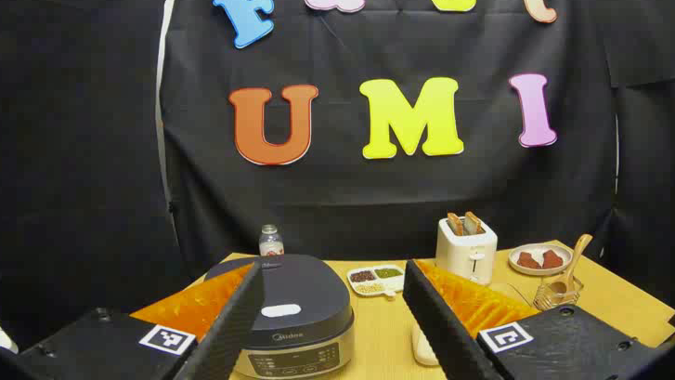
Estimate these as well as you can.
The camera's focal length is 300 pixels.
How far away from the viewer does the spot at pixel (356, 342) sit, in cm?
About 51.7 cm.
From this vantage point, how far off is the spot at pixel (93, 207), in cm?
About 74.3 cm.
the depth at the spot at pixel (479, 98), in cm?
About 92.1 cm.
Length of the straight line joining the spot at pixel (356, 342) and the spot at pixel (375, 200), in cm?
About 58.1 cm.
